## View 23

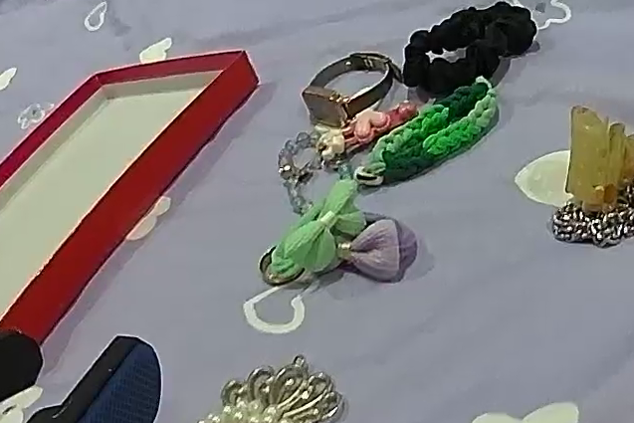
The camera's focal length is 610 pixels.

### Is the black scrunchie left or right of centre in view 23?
Right

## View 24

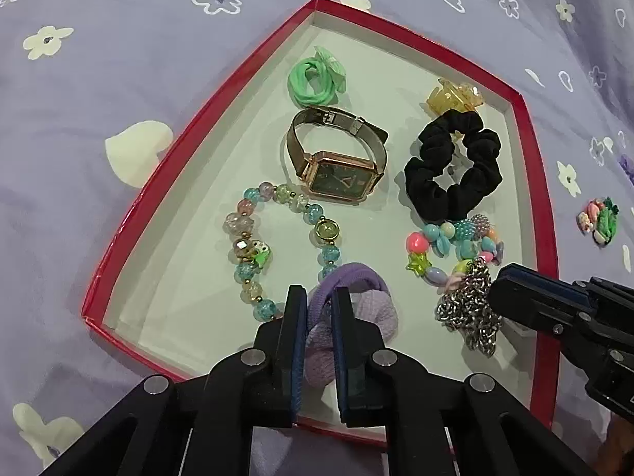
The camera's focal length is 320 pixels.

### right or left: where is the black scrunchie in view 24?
Right

